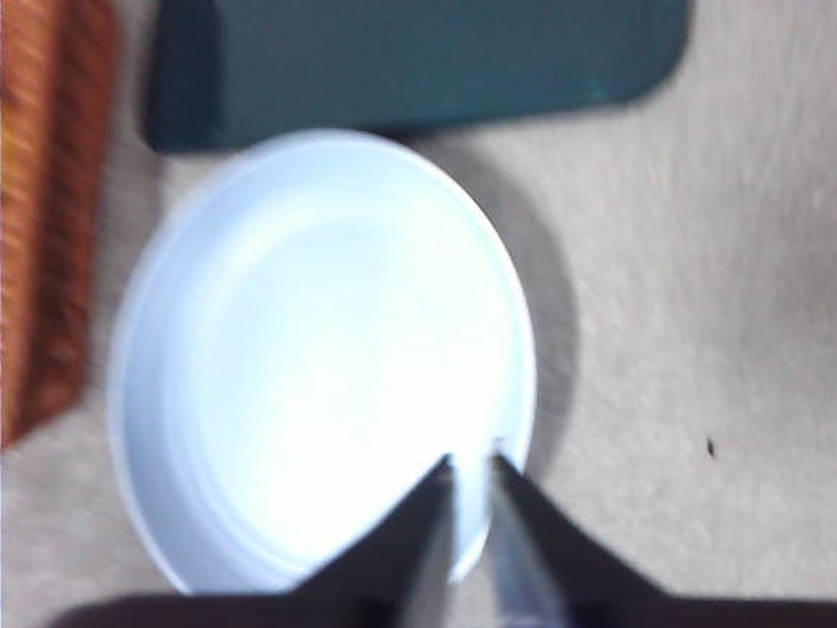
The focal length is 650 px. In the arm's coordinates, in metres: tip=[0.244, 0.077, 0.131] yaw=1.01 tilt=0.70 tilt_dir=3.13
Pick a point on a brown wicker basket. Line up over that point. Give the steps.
Brown wicker basket: at (59, 42)
Where the gripper would land: (607, 494)
Gap right in the image: about -0.230 m
Gap up in the image: about 0.199 m
Image right, in the arm's axes = (cos(yaw), sin(yaw)) = (cos(1.01), sin(1.01)) = (0.532, 0.847)
Image up, in the arm's axes = (-sin(yaw), cos(yaw)) = (-0.847, 0.532)
Move = gap right * image right + gap up * image up = -0.230 * (0.532, 0.847) + 0.199 * (-0.847, 0.532) = (-0.291, -0.089) m
Goal = tip + move = (0.244, 0.077) + (-0.291, -0.089) = (-0.047, -0.012) m
Length of the move = sqrt((-0.291)^2 + (-0.089)^2) = 0.304 m
Already lined up (within 0.02 m)? 0.304 >= 0.02, so no
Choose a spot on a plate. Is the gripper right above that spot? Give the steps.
Plate: at (324, 337)
Where the gripper would land: (607, 494)
Gap right in the image: about -0.115 m
Gap up in the image: about 0.062 m
Image right, in the arm's axes = (cos(yaw), sin(yaw)) = (cos(1.01), sin(1.01)) = (0.532, 0.847)
Image up, in the arm's axes = (-sin(yaw), cos(yaw)) = (-0.847, 0.532)
Move = gap right * image right + gap up * image up = -0.115 * (0.532, 0.847) + 0.062 * (-0.847, 0.532) = (-0.114, -0.064) m
Goal = tip + move = (0.244, 0.077) + (-0.114, -0.064) = (0.130, 0.013) m
Length of the move = sqrt((-0.114)^2 + (-0.064)^2) = 0.131 m
Lined up (within 0.02 m)? 0.131 >= 0.02, so no
